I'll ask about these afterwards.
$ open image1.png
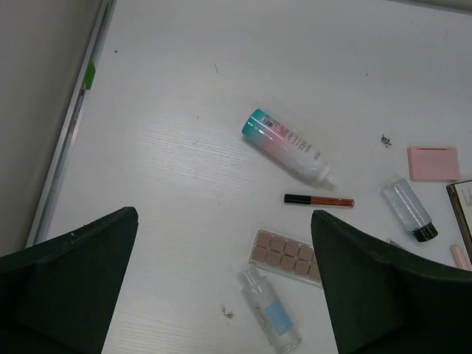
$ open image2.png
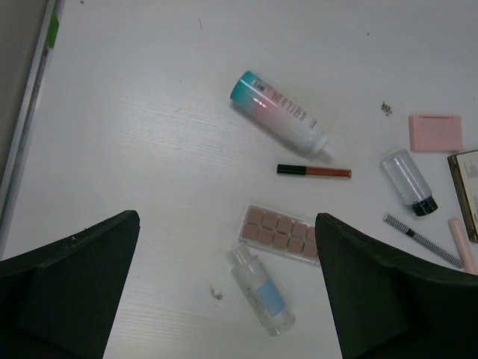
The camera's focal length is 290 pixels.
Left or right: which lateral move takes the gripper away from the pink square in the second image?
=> left
